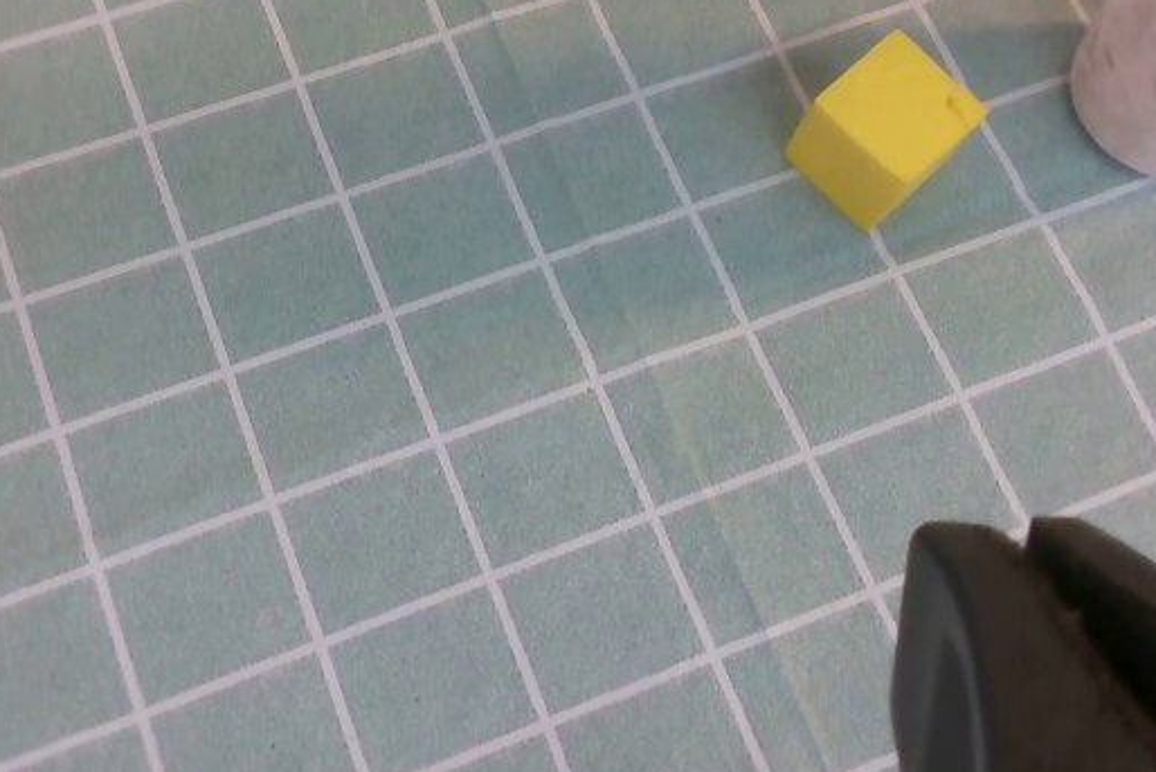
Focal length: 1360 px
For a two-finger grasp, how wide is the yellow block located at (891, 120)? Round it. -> It measures about 5 cm.
